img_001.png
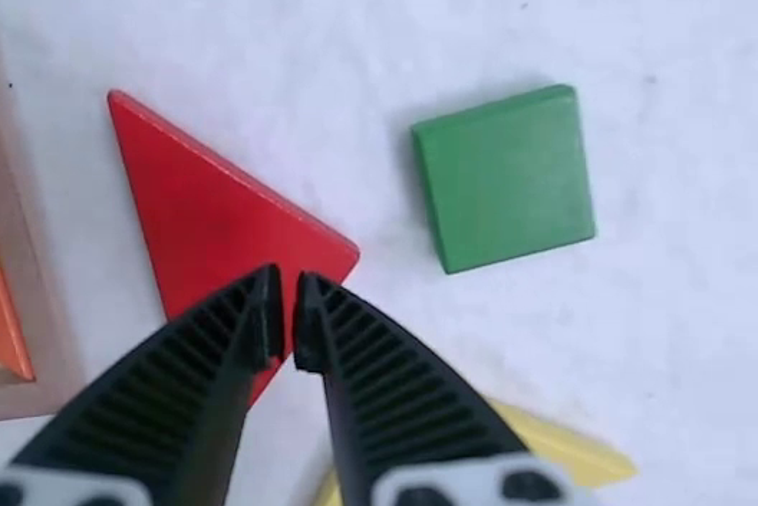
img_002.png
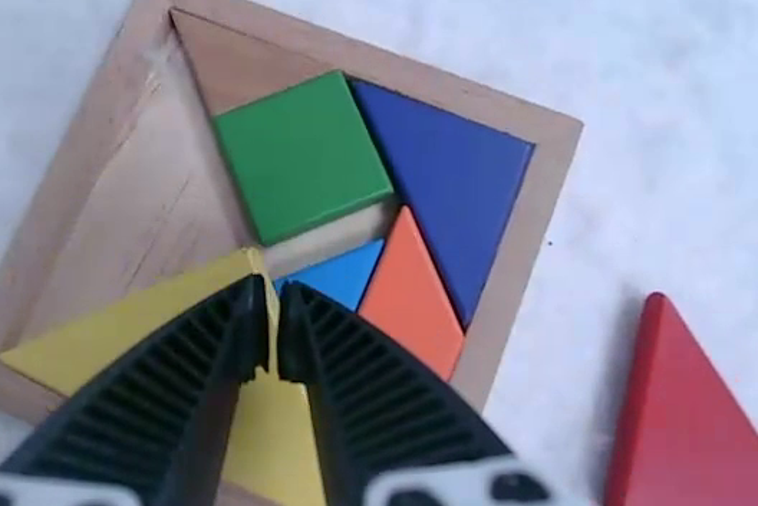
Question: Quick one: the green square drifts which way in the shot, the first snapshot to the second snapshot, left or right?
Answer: left

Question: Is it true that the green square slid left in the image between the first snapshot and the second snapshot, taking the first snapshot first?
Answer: yes

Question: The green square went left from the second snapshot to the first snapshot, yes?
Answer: no

